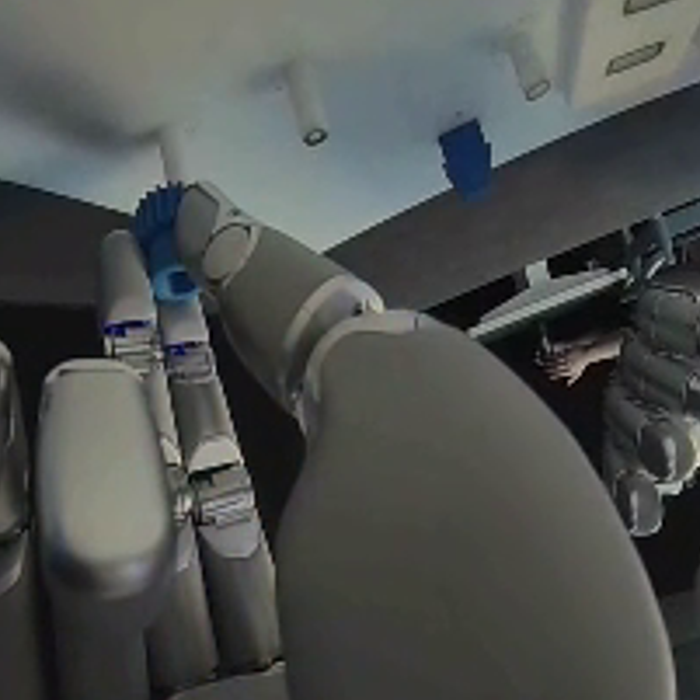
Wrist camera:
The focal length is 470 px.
Could you check which is nearer to the camera, the surface at (433, 179) or the surface at (294, 43)?

the surface at (294, 43)

Could you check which is nearer to the camera, the surface at (572, 15) or the surface at (47, 71)?

the surface at (47, 71)

Could you check which is nearer to the camera, the surface at (8, 175) or the surface at (367, 262)?

the surface at (8, 175)

Estimate depth: the surface at (26, 287).

18.5 centimetres

Checking: how far is the surface at (367, 262) from the surface at (433, 179)?

12.1 centimetres

